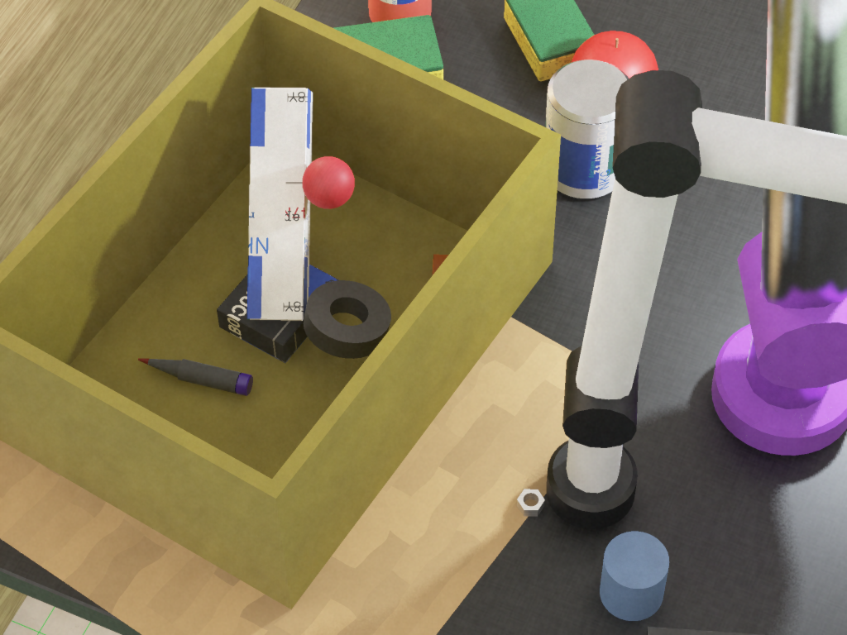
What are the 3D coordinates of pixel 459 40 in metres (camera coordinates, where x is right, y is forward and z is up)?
(0.034, 1.924, 0.263)

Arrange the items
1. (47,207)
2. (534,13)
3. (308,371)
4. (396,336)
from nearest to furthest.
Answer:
(396,336), (308,371), (534,13), (47,207)

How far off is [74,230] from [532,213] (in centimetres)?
37.0

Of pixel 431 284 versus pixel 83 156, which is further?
pixel 83 156

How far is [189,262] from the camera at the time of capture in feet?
5.807

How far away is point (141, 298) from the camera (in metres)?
1.748

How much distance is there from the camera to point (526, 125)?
1.638 m

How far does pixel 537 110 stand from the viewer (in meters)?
1.872

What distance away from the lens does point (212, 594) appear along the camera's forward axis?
62.39 inches

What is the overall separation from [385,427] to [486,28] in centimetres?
51.6

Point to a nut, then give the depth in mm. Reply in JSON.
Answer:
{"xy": [530, 509], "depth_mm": 1614}

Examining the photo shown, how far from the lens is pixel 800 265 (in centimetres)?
148.2

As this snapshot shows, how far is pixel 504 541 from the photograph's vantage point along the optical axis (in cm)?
160.9

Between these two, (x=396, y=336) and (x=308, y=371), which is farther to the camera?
(x=308, y=371)

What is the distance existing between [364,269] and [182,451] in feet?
1.137

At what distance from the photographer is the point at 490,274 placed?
1.636 meters

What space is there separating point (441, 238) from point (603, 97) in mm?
188

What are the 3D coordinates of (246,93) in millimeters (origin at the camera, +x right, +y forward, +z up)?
(-155, 1768, 195)
